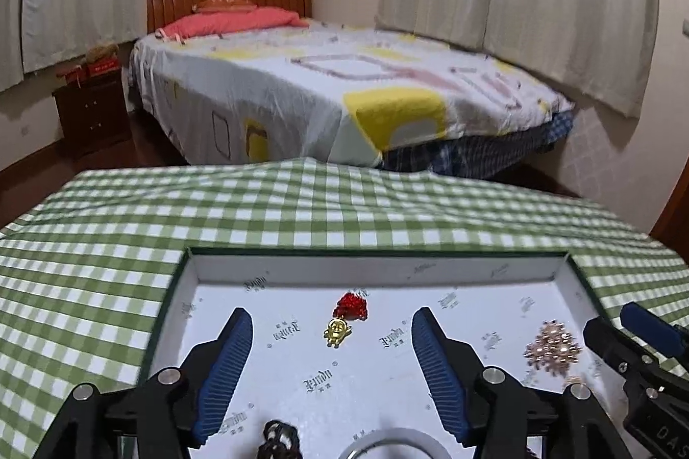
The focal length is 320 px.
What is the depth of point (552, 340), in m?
0.193
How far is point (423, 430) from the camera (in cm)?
15.8
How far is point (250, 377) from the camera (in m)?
0.180
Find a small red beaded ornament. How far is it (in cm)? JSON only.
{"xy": [351, 308], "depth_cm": 21.8}
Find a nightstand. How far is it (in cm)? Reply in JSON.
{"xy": [93, 112], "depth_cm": 137.5}
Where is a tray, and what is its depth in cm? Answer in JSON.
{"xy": [490, 301], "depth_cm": 23.7}
